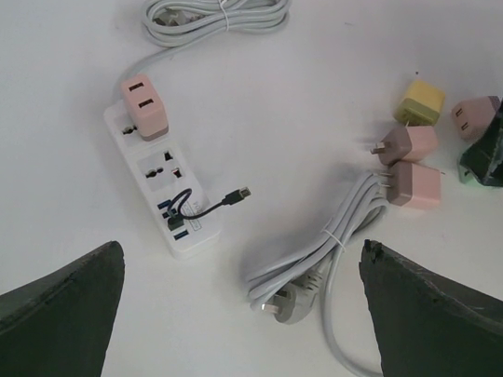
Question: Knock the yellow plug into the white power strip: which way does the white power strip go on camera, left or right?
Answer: left

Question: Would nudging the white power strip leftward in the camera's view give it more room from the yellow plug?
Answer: yes

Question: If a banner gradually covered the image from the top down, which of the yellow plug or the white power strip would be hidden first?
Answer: the yellow plug

